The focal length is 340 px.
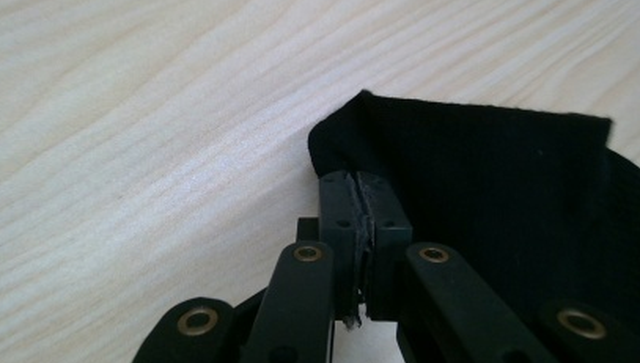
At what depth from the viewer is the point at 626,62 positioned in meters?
0.159

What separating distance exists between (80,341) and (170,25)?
11.8 cm

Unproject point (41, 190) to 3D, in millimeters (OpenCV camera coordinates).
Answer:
(-94, 3, 115)

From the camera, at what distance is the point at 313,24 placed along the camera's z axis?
0.145 meters

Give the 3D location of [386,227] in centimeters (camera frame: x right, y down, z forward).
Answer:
(1.5, 1.1, 7.8)

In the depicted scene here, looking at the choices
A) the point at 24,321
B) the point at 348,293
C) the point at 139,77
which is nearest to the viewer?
the point at 348,293

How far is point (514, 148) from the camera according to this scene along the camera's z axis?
0.382 feet

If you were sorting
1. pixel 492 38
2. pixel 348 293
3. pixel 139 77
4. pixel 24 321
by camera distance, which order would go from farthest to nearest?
pixel 492 38 > pixel 139 77 > pixel 24 321 > pixel 348 293

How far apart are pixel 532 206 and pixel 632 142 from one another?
80 mm

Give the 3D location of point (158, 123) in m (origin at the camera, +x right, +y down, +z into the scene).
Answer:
(-0.060, -0.021, 0.126)

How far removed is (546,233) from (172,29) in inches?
6.16

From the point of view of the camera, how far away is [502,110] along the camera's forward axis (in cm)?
12.4

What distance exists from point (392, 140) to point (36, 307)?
124 mm

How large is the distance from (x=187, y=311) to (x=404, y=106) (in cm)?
9.2

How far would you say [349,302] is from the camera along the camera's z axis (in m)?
0.082

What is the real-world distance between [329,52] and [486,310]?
4.59 inches

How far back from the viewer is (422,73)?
0.474 feet

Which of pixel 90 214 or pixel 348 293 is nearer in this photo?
pixel 348 293

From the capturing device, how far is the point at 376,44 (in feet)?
0.478

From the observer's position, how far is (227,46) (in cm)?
13.8

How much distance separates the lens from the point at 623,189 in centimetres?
12.1
